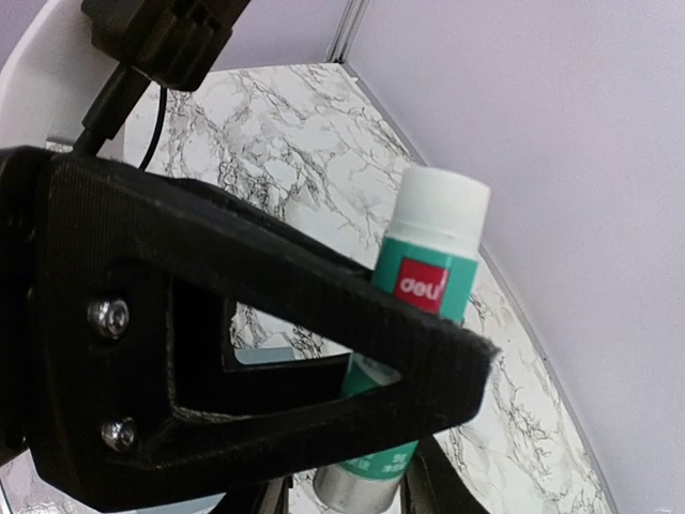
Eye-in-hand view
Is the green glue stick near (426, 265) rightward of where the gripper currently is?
yes
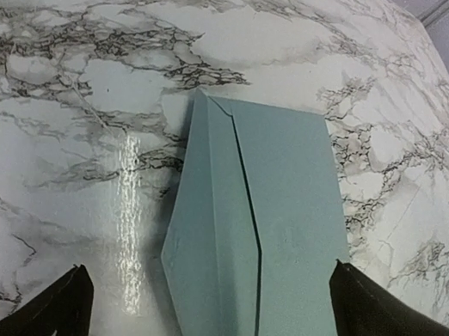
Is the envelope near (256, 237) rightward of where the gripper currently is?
yes
